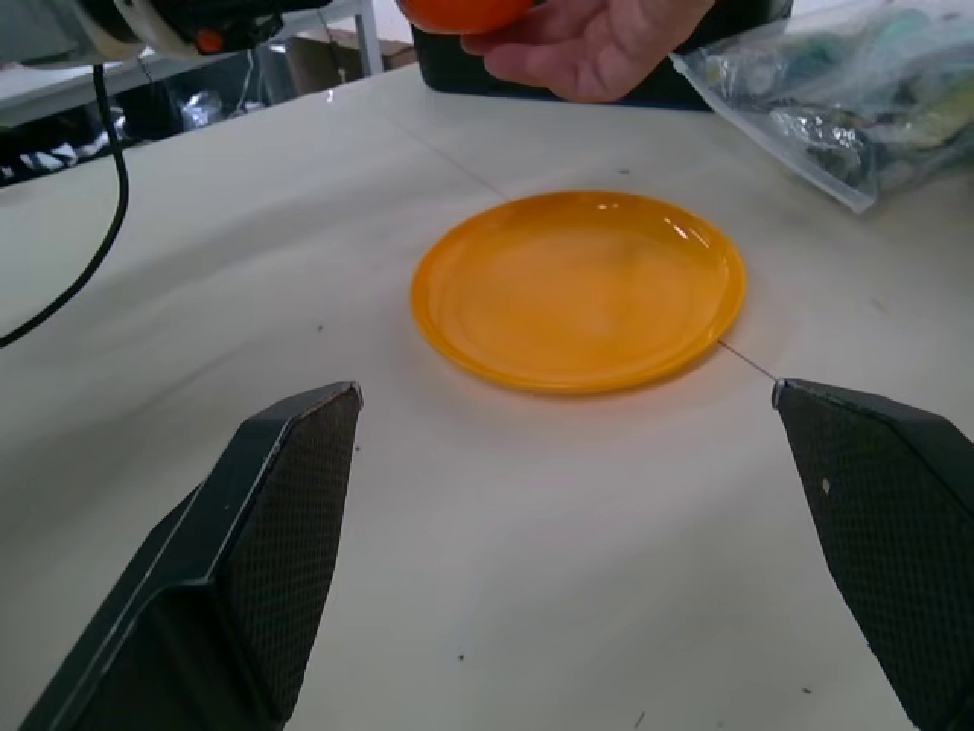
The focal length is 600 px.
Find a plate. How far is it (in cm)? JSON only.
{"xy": [580, 287], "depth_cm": 38.3}
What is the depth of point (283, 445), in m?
0.068
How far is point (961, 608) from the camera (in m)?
0.062
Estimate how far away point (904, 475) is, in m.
0.070
